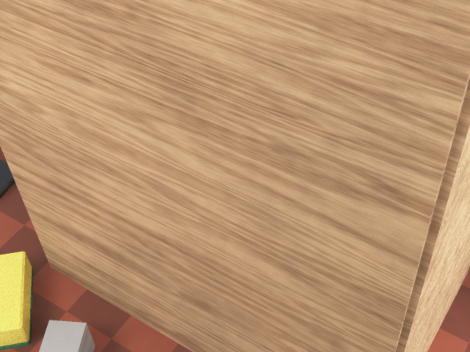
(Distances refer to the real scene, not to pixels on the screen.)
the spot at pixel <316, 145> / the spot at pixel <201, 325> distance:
27.7 centimetres
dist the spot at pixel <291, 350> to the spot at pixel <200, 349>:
12.8 centimetres
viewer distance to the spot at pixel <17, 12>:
41.7 centimetres
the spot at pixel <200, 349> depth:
60.8 centimetres
